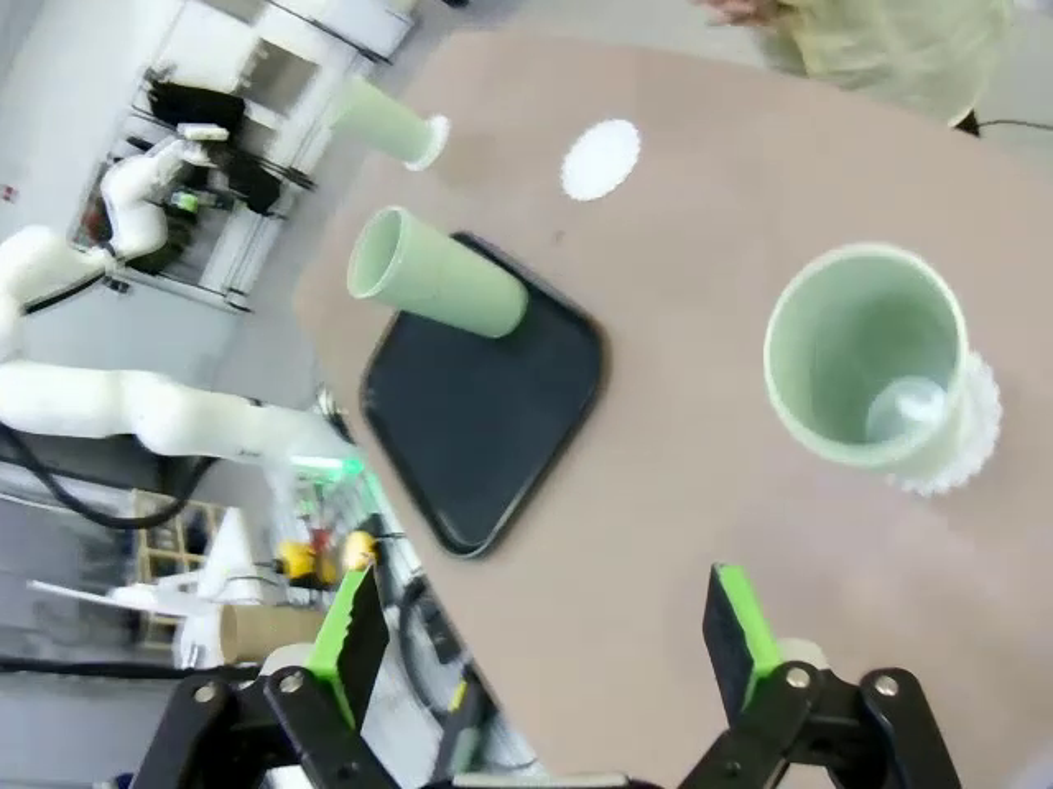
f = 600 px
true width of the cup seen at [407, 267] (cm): 7.5
